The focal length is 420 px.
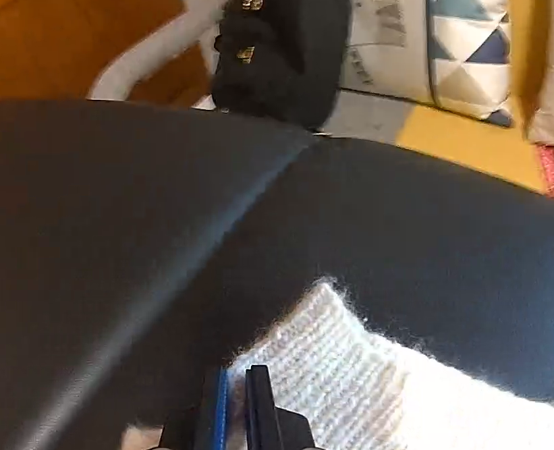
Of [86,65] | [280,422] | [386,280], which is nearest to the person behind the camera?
[280,422]

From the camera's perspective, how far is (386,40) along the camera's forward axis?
58.6 cm

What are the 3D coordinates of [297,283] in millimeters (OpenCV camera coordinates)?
(12, 33, 237)

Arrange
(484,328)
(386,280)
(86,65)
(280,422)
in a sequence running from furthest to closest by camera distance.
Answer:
1. (86,65)
2. (386,280)
3. (484,328)
4. (280,422)

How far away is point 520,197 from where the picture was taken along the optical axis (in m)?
0.245

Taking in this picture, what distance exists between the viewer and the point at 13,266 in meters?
0.309

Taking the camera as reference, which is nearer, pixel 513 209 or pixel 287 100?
pixel 513 209

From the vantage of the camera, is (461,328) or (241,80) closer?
(461,328)

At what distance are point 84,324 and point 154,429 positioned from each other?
0.323 feet

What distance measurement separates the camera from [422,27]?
1.778 ft

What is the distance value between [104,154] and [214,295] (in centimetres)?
23.2

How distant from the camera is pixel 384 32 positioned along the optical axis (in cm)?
58.1

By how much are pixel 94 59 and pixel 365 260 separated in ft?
3.696

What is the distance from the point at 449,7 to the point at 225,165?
0.433 meters

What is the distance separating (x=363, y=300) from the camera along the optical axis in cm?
22.1

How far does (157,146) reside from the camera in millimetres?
372

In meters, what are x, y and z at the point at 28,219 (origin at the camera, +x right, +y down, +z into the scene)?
(-0.240, -0.010, 0.350)

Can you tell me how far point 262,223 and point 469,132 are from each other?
465 mm

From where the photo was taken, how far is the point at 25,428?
0.199 m

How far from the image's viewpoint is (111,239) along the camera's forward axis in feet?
0.980

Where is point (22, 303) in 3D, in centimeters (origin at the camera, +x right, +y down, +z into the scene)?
(-19.7, 5.9, 27.4)

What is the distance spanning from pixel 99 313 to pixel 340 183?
0.612ft

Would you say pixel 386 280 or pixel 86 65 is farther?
pixel 86 65
